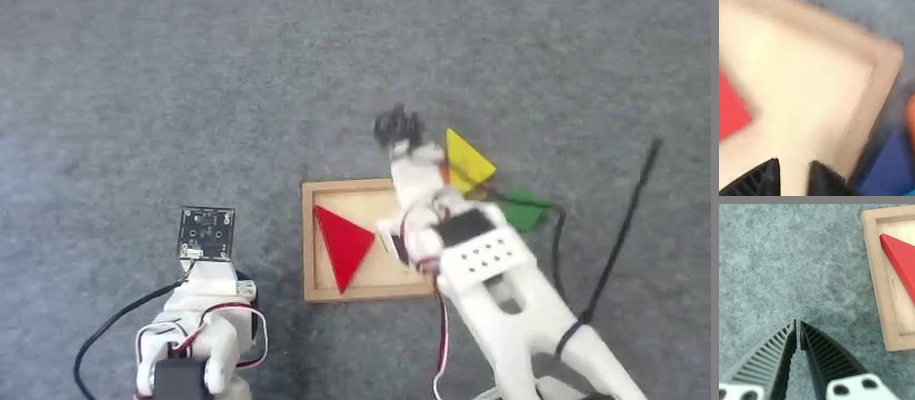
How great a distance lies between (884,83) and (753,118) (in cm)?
6.7

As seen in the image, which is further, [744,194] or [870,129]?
[870,129]

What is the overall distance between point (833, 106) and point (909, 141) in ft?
0.140

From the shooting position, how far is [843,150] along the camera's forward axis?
0.156 metres

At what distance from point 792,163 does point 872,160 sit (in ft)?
0.133

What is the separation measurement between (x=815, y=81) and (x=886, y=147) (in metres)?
0.048

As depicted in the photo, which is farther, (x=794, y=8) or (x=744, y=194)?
(x=794, y=8)

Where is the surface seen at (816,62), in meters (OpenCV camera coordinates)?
(0.000, -0.018, 0.164)

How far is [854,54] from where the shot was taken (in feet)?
0.532

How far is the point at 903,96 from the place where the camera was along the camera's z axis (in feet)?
0.551

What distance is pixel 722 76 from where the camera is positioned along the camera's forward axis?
15.8 centimetres

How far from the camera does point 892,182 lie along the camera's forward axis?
157 millimetres

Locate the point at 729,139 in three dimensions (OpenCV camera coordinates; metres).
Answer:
(-0.043, 0.021, 0.160)

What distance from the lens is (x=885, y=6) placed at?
173 millimetres

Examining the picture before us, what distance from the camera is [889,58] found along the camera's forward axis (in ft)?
0.528

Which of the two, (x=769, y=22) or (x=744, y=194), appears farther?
(x=769, y=22)

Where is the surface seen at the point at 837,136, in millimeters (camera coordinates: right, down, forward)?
(10, 19, 162)

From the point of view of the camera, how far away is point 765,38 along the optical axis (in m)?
0.163

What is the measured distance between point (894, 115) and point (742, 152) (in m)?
0.078

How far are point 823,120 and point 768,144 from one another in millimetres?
30

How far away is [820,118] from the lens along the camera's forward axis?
0.163 metres
